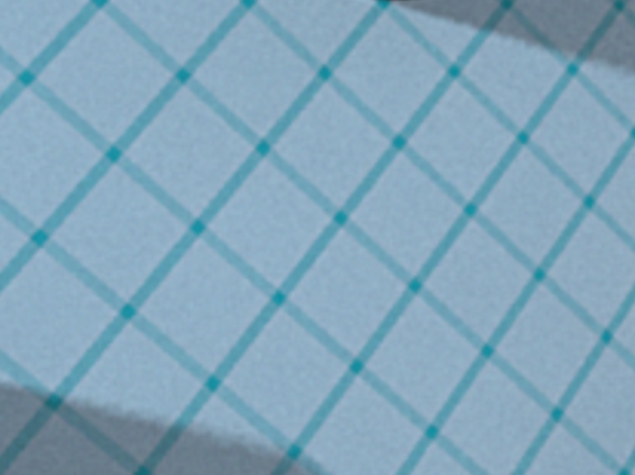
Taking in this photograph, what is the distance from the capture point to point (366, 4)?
0.742 ft

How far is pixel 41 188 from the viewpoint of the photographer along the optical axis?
0.20 meters

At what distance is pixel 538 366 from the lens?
0.23m

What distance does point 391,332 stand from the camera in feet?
0.72

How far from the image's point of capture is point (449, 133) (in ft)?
0.76
